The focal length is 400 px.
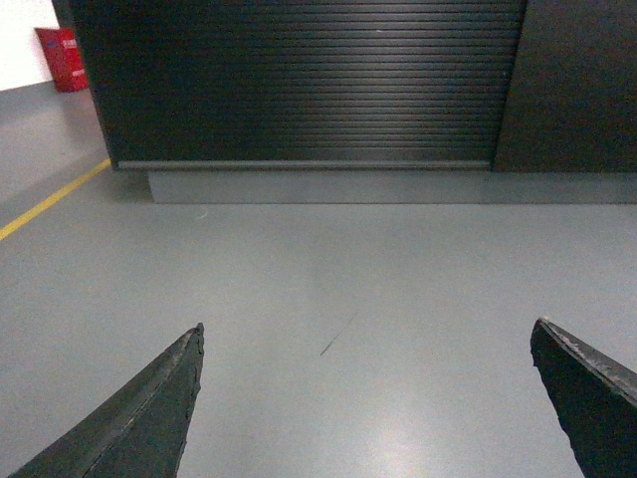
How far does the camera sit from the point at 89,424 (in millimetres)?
70

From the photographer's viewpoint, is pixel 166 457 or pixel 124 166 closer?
pixel 166 457

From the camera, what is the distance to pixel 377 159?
1.34 metres

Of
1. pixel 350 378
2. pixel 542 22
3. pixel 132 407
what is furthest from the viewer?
pixel 542 22

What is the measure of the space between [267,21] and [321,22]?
0.16 metres

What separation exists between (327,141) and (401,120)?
246mm

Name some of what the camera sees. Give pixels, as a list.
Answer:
- dark panel (582, 86)

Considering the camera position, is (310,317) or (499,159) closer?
(310,317)

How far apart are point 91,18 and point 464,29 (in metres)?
1.09

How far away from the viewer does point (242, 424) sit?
2.380ft

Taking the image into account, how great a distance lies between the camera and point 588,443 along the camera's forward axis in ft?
0.26

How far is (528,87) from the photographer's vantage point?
119.0cm

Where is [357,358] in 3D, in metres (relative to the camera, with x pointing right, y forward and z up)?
(0.067, 0.862, -0.242)

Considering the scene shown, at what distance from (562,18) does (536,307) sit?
2.601 ft

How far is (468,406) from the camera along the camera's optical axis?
74.8 cm

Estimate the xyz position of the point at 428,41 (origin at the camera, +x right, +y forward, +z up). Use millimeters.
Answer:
(295, 1154, 598)

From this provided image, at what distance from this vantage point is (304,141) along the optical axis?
1.32 meters

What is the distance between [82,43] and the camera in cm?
118.8
